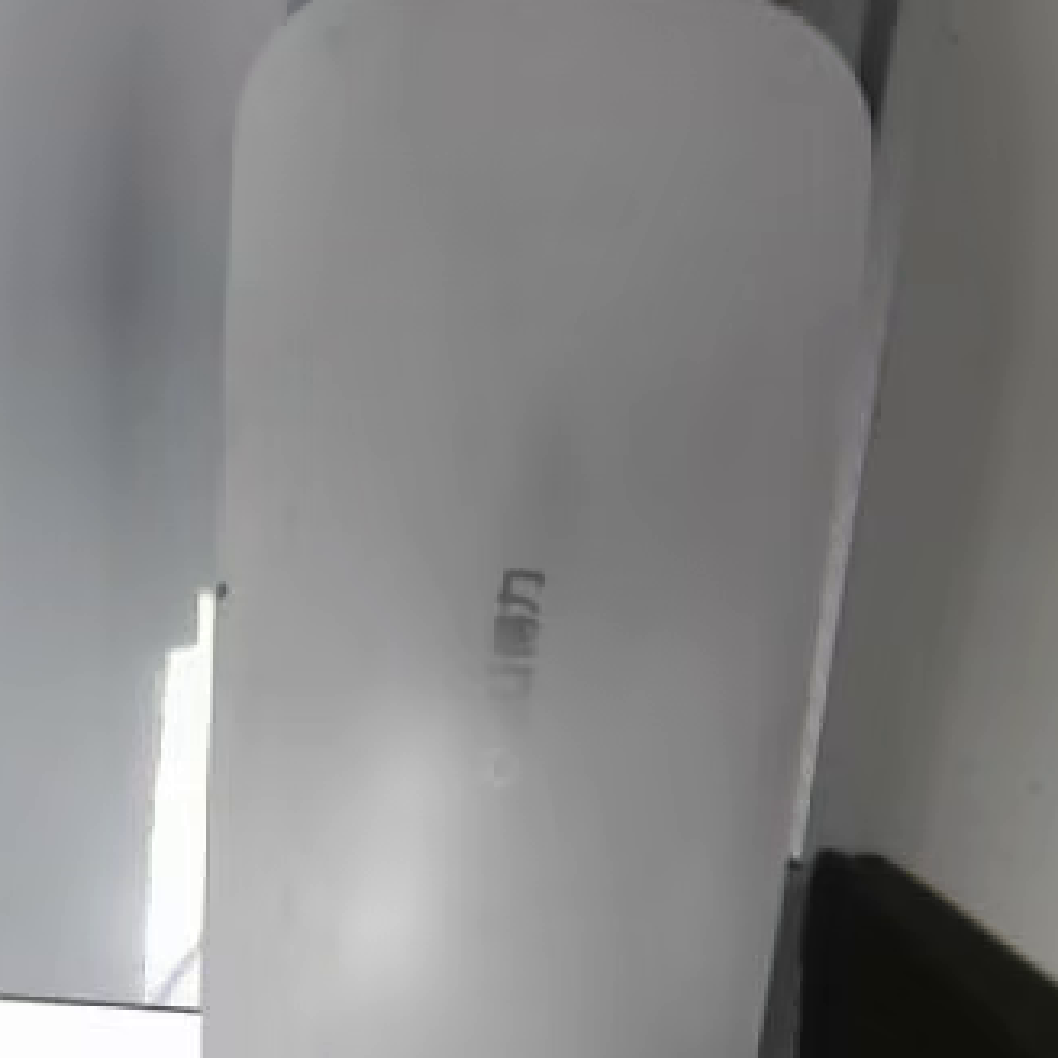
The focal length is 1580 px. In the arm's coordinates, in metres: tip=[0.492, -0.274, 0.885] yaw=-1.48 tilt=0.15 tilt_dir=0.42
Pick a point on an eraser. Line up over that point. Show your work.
Eraser: at (517, 408)
Where the gripper would land: (343, 749)
Error right in the picture ≈ 0.017 m
Error up in the picture ≈ 0.036 m
Picture right, in the arm's axes = (cos(yaw), sin(yaw)) = (cos(-1.48), sin(-1.48)) = (0.091, -0.996)
Picture up, in the arm's axes = (-sin(yaw), cos(yaw)) = (0.996, 0.091)
Move = error right · picture right + error up · picture up = 0.017 · (0.091, -0.996) + 0.036 · (0.996, 0.091) = (0.037, -0.014) m
New position = tip + move = (0.492, -0.274) + (0.037, -0.014) = (0.529, -0.288) m
Distance to move = √(0.037² + (-0.014)²) = 0.040 m
Already lined up (within 0.02 m)? 0.040 ≥ 0.02, so no
